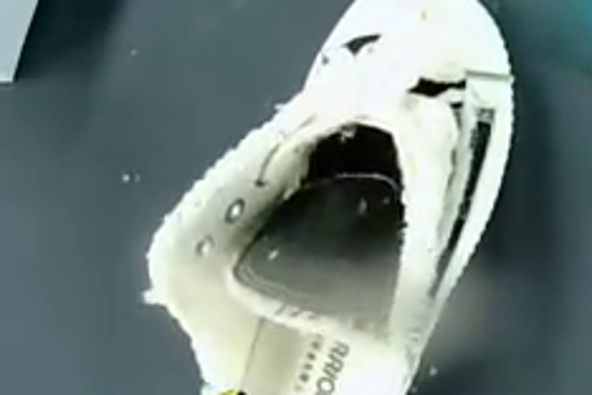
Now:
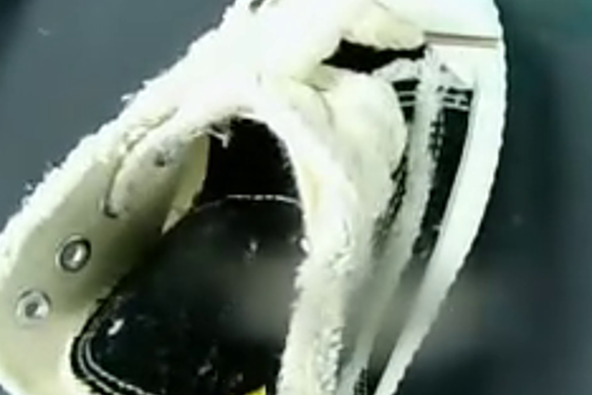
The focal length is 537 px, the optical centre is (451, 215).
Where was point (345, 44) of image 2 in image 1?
[421, 79]
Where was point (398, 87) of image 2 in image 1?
[452, 106]
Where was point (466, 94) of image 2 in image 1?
[490, 111]
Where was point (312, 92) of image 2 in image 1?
[406, 109]
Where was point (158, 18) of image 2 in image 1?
[242, 48]
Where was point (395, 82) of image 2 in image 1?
[451, 103]
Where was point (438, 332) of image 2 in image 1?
[465, 281]
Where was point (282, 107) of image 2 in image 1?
[392, 118]
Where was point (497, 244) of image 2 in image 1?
[505, 217]
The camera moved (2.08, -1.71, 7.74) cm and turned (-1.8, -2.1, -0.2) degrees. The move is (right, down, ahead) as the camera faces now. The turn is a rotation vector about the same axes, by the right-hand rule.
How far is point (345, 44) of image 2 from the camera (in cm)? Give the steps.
Match in image 1: (421, 79)
Lens distortion: too large to triangulate
Estimated depth ≈ 12.3 cm
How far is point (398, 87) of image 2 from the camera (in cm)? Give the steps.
Match in image 1: (452, 106)
Lens distortion: small
With the camera's turn undone = (452, 106) rotated by (1.8, 2.1, 0.2) degrees = (472, 88)
Parallax in x = 472 - 398 = 74 px
Pixels from centre = 472 - 451 = 21 px
Depth = (focal length × move right - pixels from centre × move ahead) / parallax = (537 × 2.08 - 21 × 7.74) / 74 = (1116.96 - 162.54) / 74 = 954.42 / 74 = 12.9 cm
